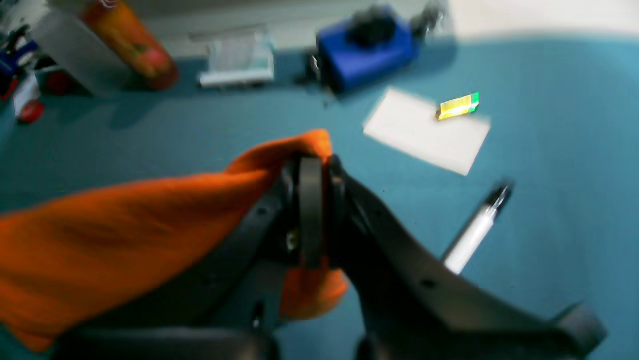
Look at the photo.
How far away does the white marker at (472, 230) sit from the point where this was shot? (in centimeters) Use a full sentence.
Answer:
The range from the camera to the white marker at (472, 230) is 28.2 centimeters.
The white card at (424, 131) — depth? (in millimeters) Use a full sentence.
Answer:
From where the picture was taken, the white card at (424, 131) is about 347 millimeters away.
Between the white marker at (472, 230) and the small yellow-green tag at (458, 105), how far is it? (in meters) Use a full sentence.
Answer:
distance from the small yellow-green tag at (458, 105) to the white marker at (472, 230) is roughly 0.163 meters
